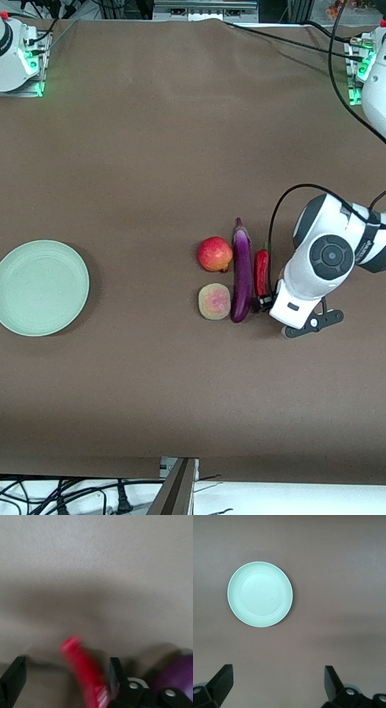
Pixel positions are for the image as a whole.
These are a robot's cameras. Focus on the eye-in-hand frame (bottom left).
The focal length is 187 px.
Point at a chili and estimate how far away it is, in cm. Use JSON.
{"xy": [85, 672], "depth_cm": 13.6}
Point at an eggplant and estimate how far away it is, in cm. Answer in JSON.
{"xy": [186, 679], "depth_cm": 13.4}
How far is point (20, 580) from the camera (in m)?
0.139
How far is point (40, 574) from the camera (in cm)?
13.9
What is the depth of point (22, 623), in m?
0.144
